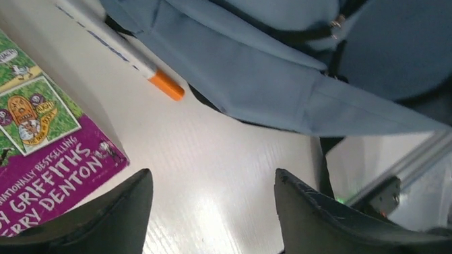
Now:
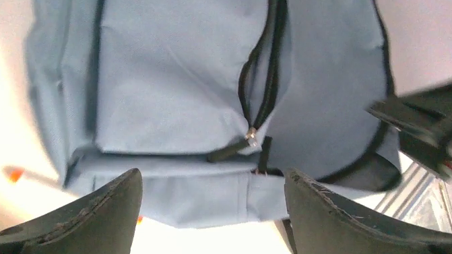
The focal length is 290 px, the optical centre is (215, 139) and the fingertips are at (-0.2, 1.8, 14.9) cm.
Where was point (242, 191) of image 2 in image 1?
[305, 90]
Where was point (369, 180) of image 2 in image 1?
[443, 114]
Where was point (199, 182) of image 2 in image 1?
[266, 62]
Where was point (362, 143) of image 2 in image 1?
[441, 75]
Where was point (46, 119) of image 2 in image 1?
out of view
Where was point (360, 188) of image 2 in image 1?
[435, 119]
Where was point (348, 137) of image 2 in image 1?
[427, 65]
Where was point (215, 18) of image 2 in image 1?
out of view
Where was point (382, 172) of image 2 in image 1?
out of view
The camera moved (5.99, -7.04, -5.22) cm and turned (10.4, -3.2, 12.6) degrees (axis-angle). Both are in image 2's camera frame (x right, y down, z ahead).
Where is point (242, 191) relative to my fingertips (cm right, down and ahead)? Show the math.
Same point in image 1: (305, 90)
Lens distortion: small
Corrected for the turn = (305, 90) rotated by (-10.4, 3.2, -12.6) degrees = (314, 122)
Shift in x = 314 − 242 = 72 px
Pixels from centre = 314 − 215 = 99 px
Depth = (focal length × move right − pixels from centre × move ahead) / shift = (290 × 5.99 − 99 × (-5.22)) / 72 = (1737.1 − (-516.78)) / 72 = 2253.88 / 72 = 31.3 cm
Right of the camera = (x − centre x) × depth / focal length = (242 − 215) × 31.3 / 290 = 2.9 cm
Down from the camera = (y − centre y) × depth / focal length = (191 − 139) × 31.3 / 290 = 5.6 cm
Offset = (right, down, depth) − fingertips = (2.9, 5.6, 31.3) − (-0.2, 1.8, 14.9) = (3.1, 3.8, 16.4) cm
Would closing now pinch that exact spot? no
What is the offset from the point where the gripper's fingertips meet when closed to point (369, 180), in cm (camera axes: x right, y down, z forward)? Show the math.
Same point in image 1: (443, 114)
Lens distortion: small
Corrected for the turn = (443, 114) rotated by (-10.4, 3.2, -12.6) degrees = (461, 114)
Shift in x = 461 − 369 = 92 px
Pixels from centre = 461 − 215 = 246 px
Depth = (focal length × move right − pixels from centre × move ahead) / shift = (290 × 5.99 − 246 × (-5.22)) / 92 = (1737.1 − (-1284.12)) / 92 = 3021.22 / 92 = 32.8 cm
Right of the camera = (x − centre x) × depth / focal length = (369 − 215) × 32.8 / 290 = 17.4 cm
Down from the camera = (y − centre y) × depth / focal length = (180 − 139) × 32.8 / 290 = 4.6 cm
Offset = (right, down, depth) − fingertips = (17.4, 4.6, 32.8) − (-0.2, 1.8, 14.9) = (17.6, 2.8, 17.9) cm
Would closing now pinch that exact spot? no
